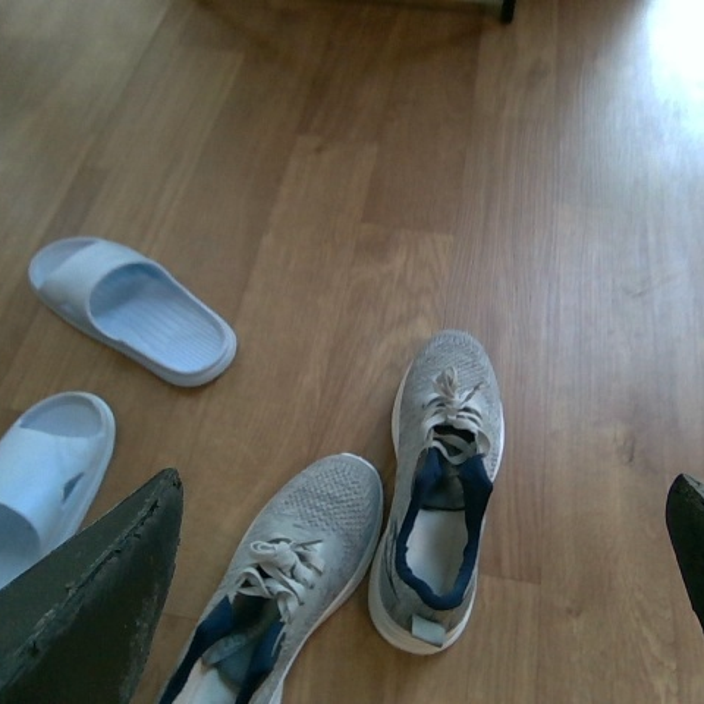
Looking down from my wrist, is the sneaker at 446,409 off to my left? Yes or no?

no

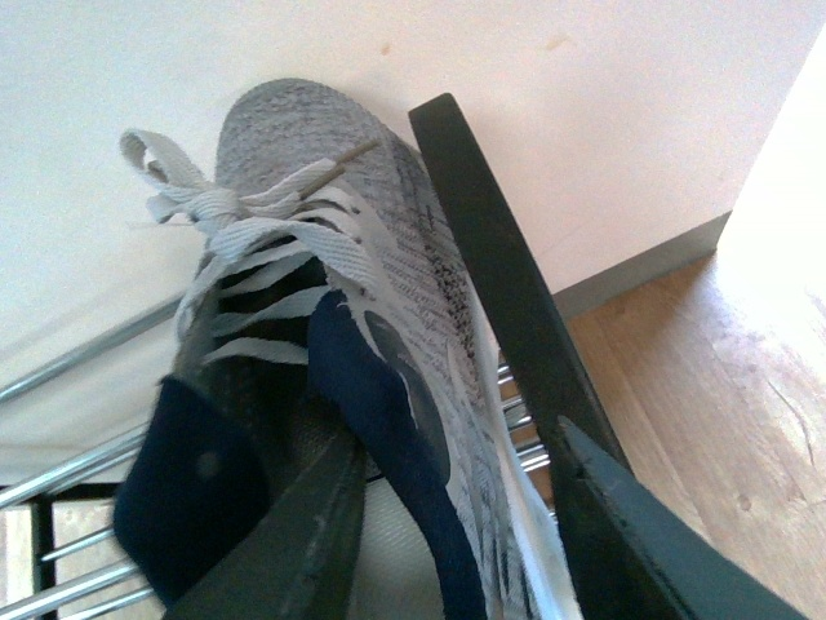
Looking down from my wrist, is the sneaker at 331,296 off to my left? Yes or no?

yes

